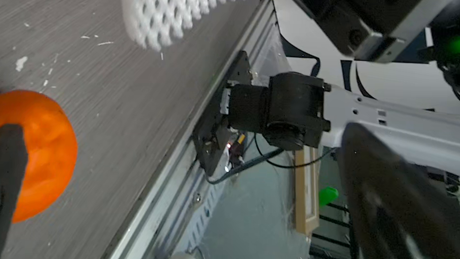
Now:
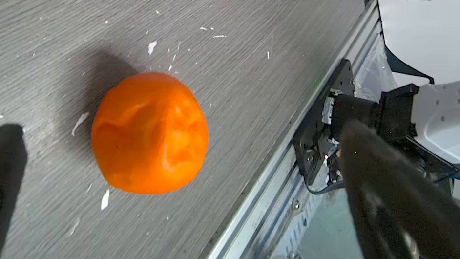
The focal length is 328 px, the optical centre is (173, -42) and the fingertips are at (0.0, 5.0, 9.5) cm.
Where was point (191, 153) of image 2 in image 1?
[52, 170]
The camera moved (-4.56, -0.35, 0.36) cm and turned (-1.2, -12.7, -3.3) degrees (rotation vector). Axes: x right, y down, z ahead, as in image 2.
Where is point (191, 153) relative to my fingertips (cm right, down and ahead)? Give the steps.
Match in image 1: (52, 170)
Lens distortion: small
Without the rotation = (52, 170) rotated by (1.2, 12.7, 3.3) degrees = (120, 144)
Parallax in x = 120 - 191 = -71 px
Pixels from centre = 120 - 173 = -53 px
Depth = (focal length * move right - pixels from centre * move ahead) / parallax = (328 * (-4.56) - (-53) * 0.36) / (-71) = (-1495.68 - (-19.08)) / (-71) = -1476.6 / (-71) = 20.8 cm
Right of the camera: about 1.1 cm
Down from the camera: about 11.6 cm
Offset = (right, down, depth) - fingertips = (1.1, 11.6, 20.8) - (0.0, 5.0, 9.5) = (1.1, 6.6, 11.3) cm
Would the fingertips close on that exact spot? no
